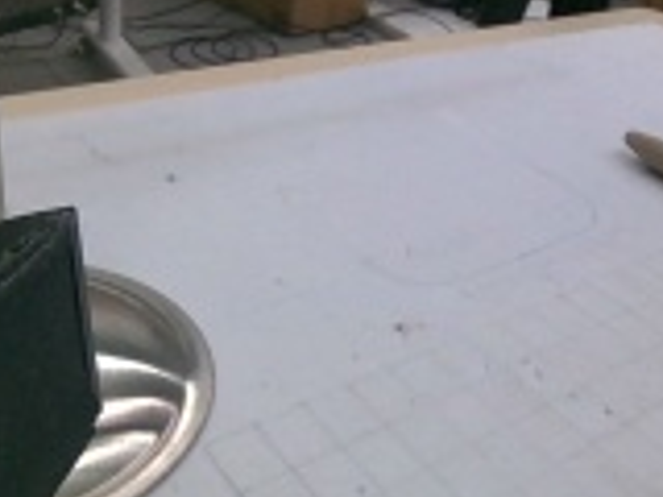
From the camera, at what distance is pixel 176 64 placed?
2.19 m

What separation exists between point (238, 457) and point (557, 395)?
0.409 ft

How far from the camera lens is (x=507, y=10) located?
2.57m

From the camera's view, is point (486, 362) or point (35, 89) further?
point (35, 89)

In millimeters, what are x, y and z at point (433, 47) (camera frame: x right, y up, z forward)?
(78, 153, 674)

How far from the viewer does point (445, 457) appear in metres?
0.31

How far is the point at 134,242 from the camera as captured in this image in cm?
41.3

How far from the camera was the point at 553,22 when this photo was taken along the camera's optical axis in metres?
0.77

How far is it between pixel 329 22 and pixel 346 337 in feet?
7.31

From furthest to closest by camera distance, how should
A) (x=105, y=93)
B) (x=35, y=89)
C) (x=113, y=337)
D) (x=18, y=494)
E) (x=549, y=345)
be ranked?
1. (x=35, y=89)
2. (x=105, y=93)
3. (x=549, y=345)
4. (x=113, y=337)
5. (x=18, y=494)

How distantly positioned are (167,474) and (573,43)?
552 mm

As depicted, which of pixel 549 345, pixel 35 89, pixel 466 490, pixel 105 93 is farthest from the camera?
pixel 35 89

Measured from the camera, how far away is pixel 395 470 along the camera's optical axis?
0.31m

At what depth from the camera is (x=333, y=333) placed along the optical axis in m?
0.37

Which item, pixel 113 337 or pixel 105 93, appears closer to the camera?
pixel 113 337

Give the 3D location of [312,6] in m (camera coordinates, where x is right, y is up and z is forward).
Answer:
(-0.047, 0.658, 2.431)

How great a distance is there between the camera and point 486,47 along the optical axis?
2.255 ft

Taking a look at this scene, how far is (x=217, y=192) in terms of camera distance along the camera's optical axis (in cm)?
45.8

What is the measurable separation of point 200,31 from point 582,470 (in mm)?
2247

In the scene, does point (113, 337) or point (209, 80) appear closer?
point (113, 337)

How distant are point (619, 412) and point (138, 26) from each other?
87.65 inches

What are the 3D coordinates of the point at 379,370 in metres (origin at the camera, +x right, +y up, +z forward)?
(0.019, -0.047, 0.351)

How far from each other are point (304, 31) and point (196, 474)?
7.386 ft
